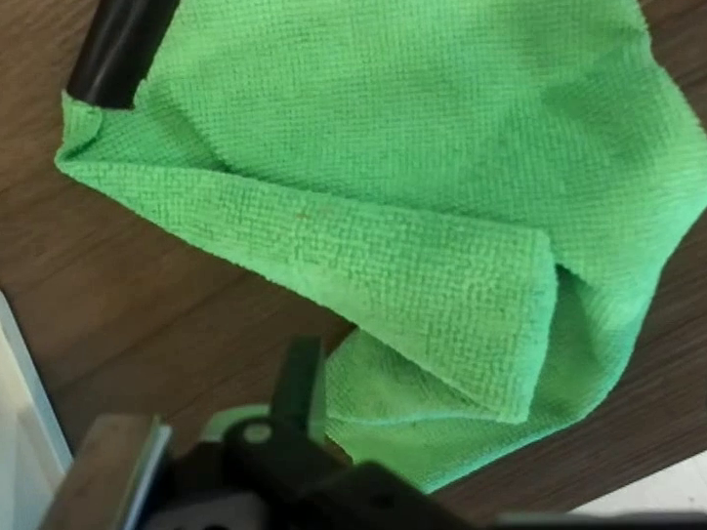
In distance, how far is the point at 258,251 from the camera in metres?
0.189

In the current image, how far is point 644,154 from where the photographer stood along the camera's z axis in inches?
6.72

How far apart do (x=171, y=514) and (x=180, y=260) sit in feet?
0.453

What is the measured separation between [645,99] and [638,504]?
0.185m

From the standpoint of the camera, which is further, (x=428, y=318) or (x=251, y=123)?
(x=251, y=123)

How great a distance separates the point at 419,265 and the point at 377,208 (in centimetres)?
1.8

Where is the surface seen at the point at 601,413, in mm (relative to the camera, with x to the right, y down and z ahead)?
(94, 56, 264)

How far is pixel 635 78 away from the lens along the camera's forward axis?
0.180m

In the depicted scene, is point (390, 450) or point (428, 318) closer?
point (428, 318)

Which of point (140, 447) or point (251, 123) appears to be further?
point (251, 123)

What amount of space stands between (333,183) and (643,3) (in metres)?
0.103

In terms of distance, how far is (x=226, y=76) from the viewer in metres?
0.209

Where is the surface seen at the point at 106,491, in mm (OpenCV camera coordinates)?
(-33, 31, 100)

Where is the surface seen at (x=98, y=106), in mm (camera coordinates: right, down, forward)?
(-71, -44, 207)

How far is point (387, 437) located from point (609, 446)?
0.328 ft

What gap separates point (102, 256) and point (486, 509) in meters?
0.175

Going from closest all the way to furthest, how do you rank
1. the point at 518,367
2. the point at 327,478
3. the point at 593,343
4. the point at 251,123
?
the point at 327,478 → the point at 518,367 → the point at 593,343 → the point at 251,123

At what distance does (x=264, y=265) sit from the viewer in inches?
7.49

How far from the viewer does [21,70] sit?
21.3 cm

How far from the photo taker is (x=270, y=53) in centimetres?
20.6

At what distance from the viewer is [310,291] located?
18.6 cm

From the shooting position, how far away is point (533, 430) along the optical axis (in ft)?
0.705

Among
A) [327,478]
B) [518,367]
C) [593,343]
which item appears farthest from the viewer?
[593,343]
